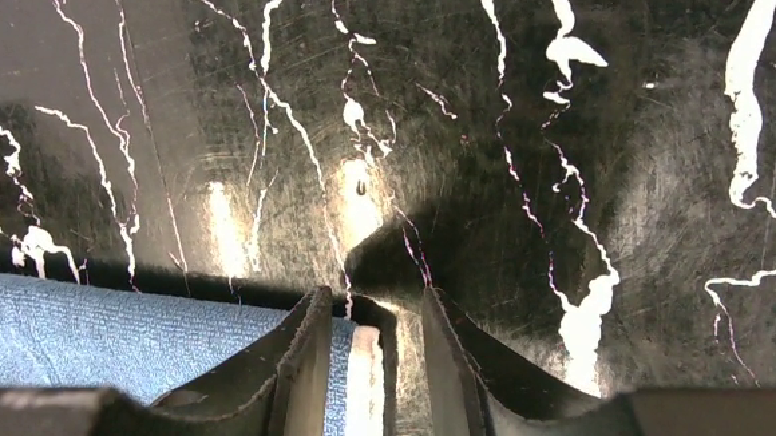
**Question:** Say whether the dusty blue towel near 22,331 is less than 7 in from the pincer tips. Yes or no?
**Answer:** Yes

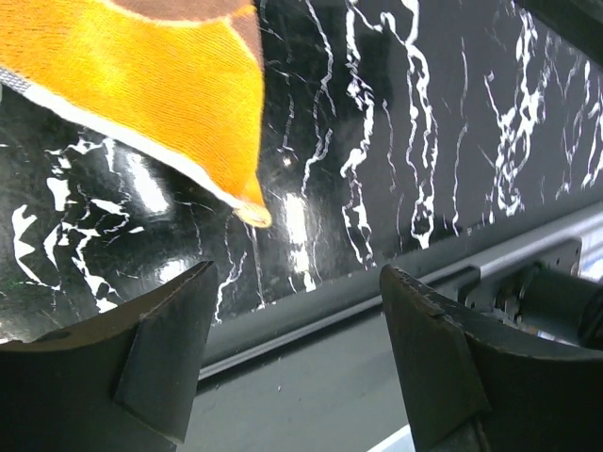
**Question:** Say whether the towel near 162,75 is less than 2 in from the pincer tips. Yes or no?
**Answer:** No

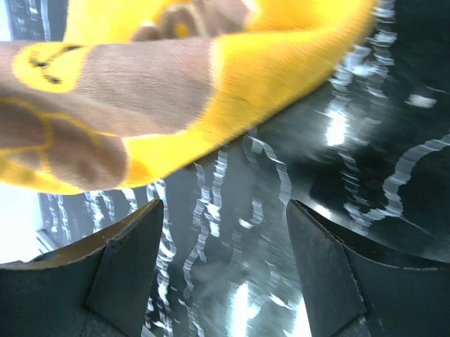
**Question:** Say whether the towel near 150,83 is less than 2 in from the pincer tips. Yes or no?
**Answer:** No

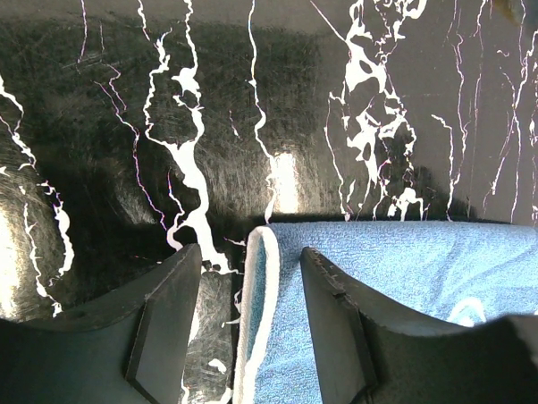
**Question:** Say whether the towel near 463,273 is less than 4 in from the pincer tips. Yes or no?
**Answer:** No

